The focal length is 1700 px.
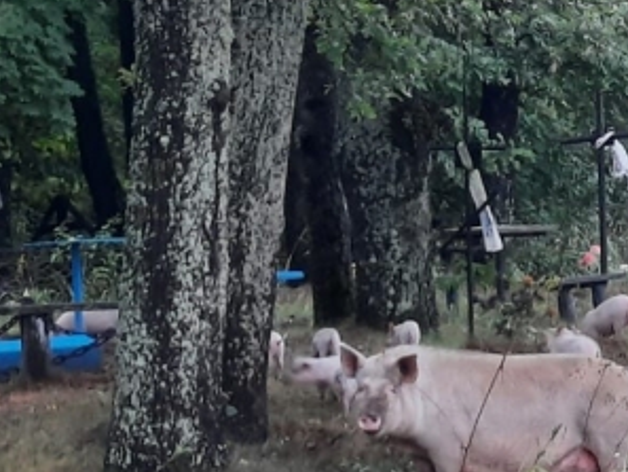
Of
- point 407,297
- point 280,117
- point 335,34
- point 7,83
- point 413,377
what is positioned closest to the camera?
point 413,377

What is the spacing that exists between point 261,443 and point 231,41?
8.27 feet

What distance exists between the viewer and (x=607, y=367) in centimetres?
872

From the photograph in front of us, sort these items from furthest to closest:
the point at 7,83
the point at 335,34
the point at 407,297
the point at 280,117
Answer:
1. the point at 7,83
2. the point at 407,297
3. the point at 335,34
4. the point at 280,117

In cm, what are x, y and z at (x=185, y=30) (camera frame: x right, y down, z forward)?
(-65, -104, 870)

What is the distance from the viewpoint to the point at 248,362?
1016 centimetres

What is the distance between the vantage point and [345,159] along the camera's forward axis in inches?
583

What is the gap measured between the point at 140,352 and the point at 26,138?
15.8 metres

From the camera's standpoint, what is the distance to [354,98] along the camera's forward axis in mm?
13547

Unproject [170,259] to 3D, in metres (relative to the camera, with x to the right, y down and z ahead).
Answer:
(-0.73, 0.12, 8.71)

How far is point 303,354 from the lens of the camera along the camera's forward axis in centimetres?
1394

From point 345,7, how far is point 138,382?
4.26 m

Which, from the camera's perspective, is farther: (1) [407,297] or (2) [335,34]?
(1) [407,297]

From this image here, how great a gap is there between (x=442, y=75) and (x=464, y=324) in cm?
368

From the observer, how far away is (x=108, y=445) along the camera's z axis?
908 cm

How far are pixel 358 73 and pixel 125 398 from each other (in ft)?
17.4

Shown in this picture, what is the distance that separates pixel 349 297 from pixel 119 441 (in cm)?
647

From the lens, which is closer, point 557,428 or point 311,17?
point 557,428

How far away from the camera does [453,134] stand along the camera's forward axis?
16649 millimetres

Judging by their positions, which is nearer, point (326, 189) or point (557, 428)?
point (557, 428)

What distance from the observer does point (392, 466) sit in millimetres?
9787

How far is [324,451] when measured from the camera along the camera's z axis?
1004 cm

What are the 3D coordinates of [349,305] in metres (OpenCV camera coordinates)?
(0.32, 0.62, 15.26)
